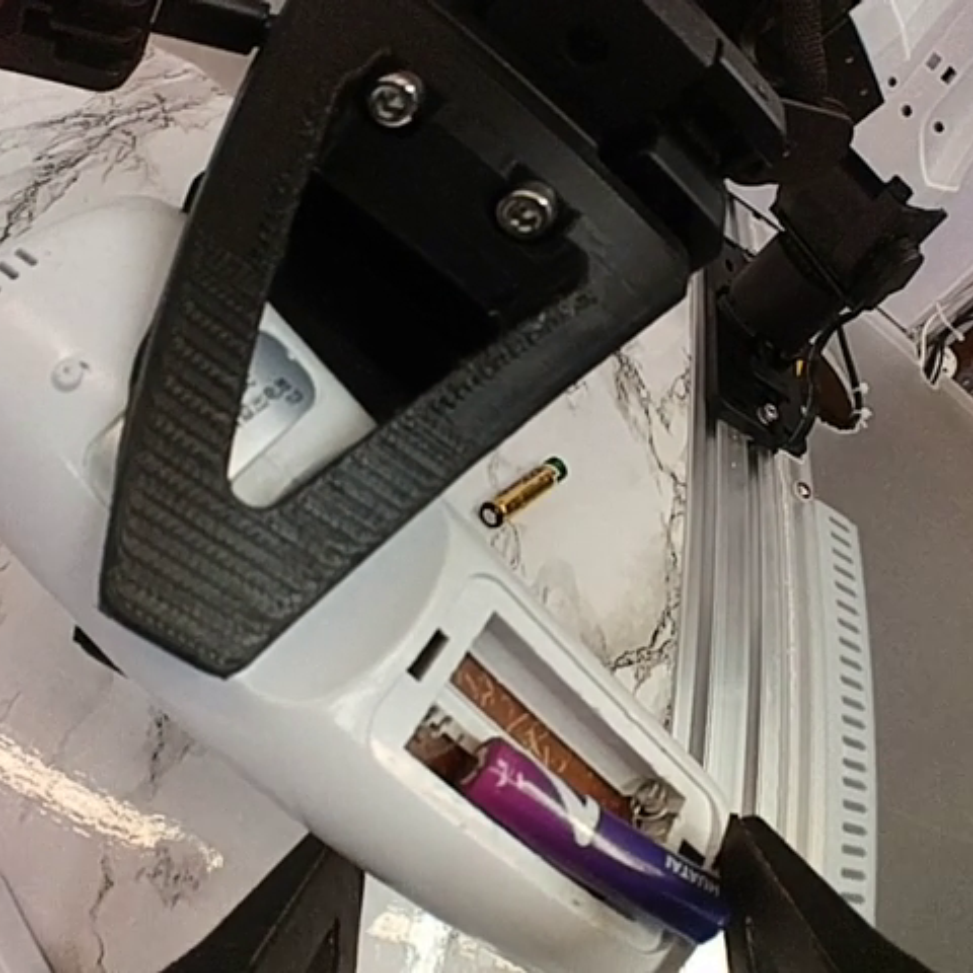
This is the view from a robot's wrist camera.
* **fingers closest to the white remote control at pixel (35, 467) or the purple-black battery at pixel (590, 836):** The purple-black battery
